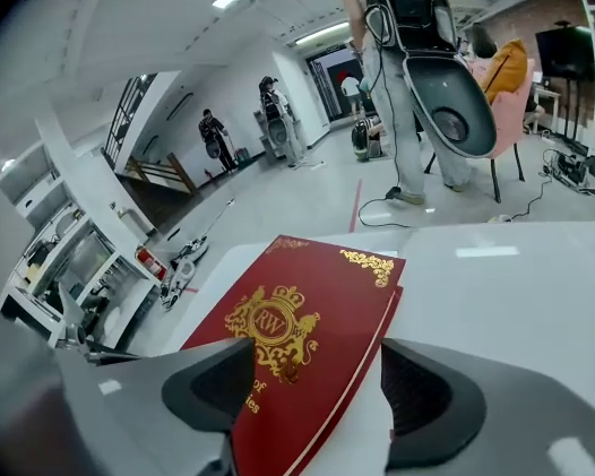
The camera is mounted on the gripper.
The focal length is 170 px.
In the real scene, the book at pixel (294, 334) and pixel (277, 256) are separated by 10.4 centimeters, point to point.
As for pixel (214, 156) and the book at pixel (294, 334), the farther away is pixel (214, 156).
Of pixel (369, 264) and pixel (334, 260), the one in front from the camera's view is pixel (369, 264).
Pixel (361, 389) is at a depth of 10.5 centimeters.
